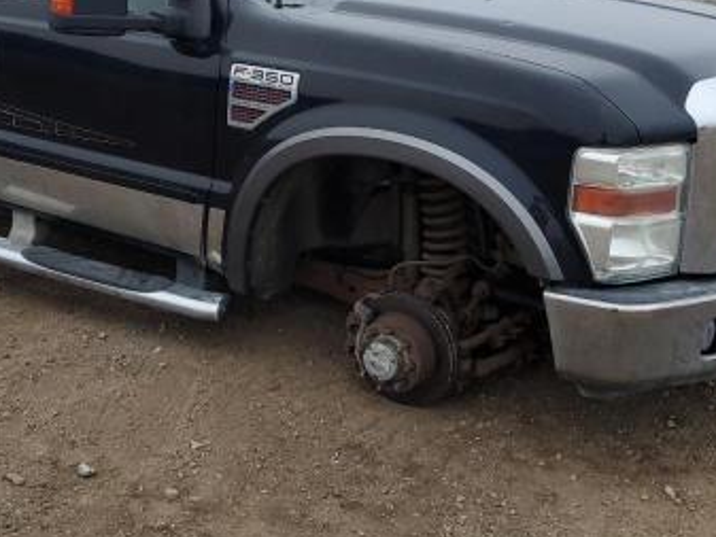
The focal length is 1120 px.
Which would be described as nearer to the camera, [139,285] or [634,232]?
[634,232]

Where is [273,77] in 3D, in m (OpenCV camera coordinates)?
(-0.27, -0.62, 3.59)

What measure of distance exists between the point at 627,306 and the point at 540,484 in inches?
25.5

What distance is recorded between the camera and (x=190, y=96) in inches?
149

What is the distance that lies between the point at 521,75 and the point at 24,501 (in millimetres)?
1876

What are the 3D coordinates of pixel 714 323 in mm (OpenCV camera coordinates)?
(1004, 152, 3290)

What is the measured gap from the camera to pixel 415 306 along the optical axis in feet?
12.1

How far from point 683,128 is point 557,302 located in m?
0.58

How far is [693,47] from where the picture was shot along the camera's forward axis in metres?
3.43

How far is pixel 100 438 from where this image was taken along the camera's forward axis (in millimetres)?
3604

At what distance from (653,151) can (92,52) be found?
202 cm

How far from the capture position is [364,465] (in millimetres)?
3494

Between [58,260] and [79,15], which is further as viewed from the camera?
[58,260]

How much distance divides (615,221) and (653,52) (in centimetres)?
55

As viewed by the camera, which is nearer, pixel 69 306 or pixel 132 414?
pixel 132 414

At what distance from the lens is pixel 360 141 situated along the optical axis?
3424 millimetres

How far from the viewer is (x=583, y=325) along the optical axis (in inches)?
126

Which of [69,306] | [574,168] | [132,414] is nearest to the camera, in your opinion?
[574,168]

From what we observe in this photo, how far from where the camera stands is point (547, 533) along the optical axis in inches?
127

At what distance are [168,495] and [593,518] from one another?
3.99ft

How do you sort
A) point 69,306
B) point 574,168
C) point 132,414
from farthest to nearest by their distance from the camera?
point 69,306 > point 132,414 > point 574,168

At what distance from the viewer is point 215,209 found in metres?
3.84

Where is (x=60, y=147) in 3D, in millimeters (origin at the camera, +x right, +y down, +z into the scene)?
(-1138, -462, 4201)
